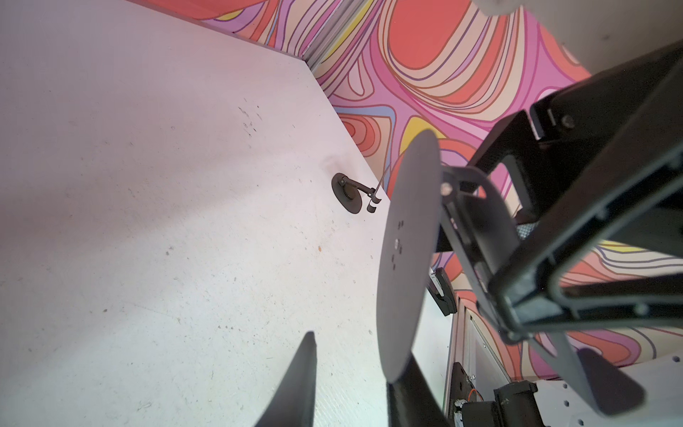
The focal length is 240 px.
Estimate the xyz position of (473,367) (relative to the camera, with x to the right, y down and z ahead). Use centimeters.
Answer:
(28.8, 32.5, 52.6)

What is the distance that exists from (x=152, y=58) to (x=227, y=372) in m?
0.342

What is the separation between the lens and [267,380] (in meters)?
0.222

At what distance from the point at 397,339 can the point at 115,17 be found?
1.413 feet

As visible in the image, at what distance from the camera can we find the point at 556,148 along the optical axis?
0.412ft

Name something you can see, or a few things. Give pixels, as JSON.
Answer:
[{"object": "disc", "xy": [406, 258]}]

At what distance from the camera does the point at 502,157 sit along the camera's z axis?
0.130m

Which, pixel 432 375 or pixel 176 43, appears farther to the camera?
pixel 432 375

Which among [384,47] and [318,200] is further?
[384,47]

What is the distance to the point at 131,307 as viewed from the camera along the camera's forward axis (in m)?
0.178

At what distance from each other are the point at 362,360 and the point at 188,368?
0.680ft

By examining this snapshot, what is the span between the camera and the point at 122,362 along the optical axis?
163 millimetres

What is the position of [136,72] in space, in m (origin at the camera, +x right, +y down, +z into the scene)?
(-0.232, -0.144, 0.267)

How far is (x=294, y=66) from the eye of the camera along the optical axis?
562 mm

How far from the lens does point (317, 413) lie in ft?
0.794

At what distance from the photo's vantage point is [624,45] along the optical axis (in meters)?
0.096

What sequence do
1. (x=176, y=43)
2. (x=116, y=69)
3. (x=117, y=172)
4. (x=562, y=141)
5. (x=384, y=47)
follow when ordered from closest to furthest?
(x=562, y=141)
(x=117, y=172)
(x=116, y=69)
(x=176, y=43)
(x=384, y=47)

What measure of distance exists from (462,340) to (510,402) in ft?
0.727
